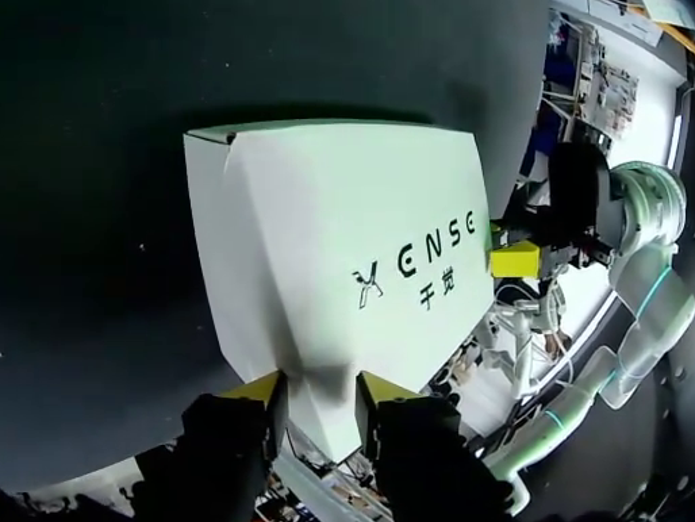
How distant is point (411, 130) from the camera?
0.119 m

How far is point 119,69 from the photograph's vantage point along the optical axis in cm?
5.9

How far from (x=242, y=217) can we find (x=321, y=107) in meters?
0.088

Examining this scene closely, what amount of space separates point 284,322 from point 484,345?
1.934m

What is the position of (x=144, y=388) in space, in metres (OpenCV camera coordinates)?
(-0.127, 0.081, 0.134)

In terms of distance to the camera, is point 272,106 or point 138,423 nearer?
point 272,106

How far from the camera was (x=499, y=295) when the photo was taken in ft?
5.989

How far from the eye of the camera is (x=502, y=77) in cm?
28.0

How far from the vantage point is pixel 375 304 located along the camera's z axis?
0.363 ft

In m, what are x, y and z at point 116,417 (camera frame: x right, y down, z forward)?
(-0.152, 0.105, 0.123)

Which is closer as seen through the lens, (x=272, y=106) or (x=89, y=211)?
(x=89, y=211)

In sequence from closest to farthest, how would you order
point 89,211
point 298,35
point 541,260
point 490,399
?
point 89,211 → point 298,35 → point 541,260 → point 490,399

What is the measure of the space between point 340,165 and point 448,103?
0.193 meters

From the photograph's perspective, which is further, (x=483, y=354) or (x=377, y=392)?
(x=483, y=354)

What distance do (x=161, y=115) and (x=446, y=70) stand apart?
0.220 m

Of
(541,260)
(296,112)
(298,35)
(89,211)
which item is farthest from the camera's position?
(541,260)

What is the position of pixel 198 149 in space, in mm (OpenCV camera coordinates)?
(-53, -41, 88)

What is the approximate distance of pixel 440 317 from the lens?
0.152 meters

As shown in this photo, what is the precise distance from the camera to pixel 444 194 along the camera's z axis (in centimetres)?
14.5

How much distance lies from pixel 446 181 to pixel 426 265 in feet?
0.164

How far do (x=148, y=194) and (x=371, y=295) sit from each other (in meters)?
0.100

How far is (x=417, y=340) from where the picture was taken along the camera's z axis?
137mm

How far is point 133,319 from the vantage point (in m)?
0.112
